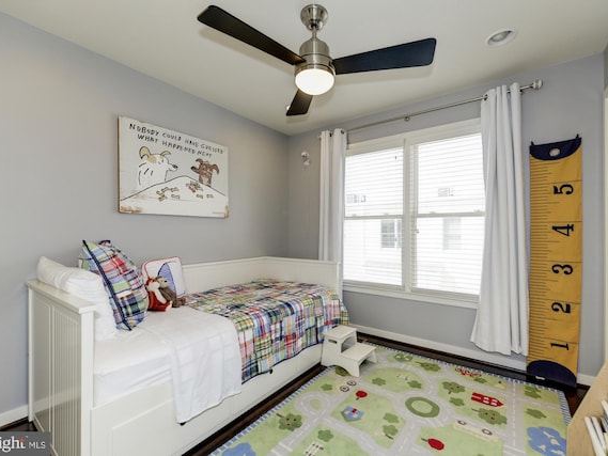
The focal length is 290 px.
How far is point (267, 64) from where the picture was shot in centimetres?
231

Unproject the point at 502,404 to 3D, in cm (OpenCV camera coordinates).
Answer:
(135, 120, 191)

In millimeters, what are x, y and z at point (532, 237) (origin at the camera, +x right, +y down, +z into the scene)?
(1868, 79, 2281)

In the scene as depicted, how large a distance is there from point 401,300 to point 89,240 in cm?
278

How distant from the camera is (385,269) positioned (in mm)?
3134

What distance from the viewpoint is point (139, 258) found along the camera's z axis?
247 centimetres

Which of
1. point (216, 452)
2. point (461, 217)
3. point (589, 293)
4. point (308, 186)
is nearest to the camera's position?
point (216, 452)

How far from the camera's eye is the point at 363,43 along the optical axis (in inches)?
79.3

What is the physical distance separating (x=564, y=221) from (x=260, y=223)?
291 cm

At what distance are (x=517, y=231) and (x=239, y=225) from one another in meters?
2.66

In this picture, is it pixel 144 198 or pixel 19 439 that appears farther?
pixel 144 198

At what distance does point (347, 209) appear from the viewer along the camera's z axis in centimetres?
345

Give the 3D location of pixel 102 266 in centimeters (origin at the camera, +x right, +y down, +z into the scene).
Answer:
(-117, 22, 175)

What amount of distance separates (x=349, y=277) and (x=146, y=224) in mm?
2143

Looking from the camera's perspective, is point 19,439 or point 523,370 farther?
point 523,370

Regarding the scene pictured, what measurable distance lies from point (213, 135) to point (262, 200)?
94 cm

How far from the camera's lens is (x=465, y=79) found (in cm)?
246

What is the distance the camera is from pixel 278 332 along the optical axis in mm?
2137

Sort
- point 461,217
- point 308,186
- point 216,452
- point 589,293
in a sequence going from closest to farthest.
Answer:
point 216,452 < point 589,293 < point 461,217 < point 308,186

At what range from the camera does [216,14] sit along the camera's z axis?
125 centimetres

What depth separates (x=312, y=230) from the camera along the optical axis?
12.3ft

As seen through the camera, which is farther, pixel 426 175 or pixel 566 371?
pixel 426 175

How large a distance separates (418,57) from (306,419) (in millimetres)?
2189
